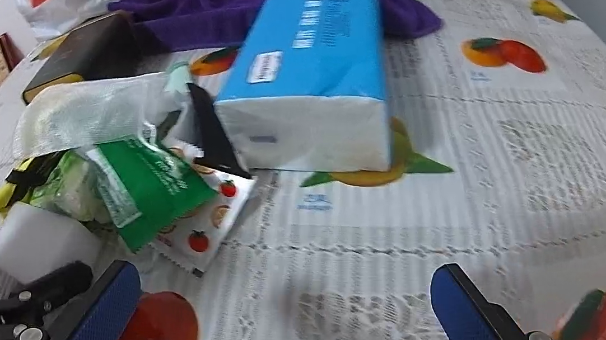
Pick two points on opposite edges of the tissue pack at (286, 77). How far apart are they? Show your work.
Real size ≈ 8.3 cm
Edge pixels: (227, 79), (383, 75)
Size in pixels = √((383 - 227)² + (79 - 75)²) = 156 px
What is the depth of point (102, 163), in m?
0.176
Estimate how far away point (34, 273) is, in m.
0.152
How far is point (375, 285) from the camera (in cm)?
15.1
